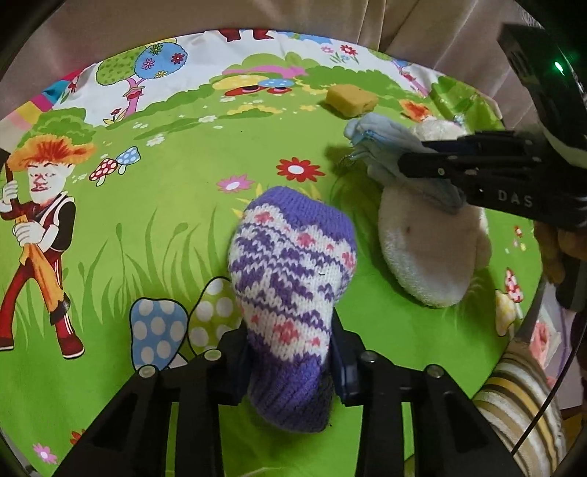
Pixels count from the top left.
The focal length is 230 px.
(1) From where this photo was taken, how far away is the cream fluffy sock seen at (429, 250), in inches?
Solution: 5.7 in
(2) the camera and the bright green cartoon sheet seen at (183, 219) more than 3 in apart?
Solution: yes
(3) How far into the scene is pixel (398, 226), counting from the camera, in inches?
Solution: 5.9 in
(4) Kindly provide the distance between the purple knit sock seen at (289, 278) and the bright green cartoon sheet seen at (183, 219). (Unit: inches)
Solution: 4.1 in
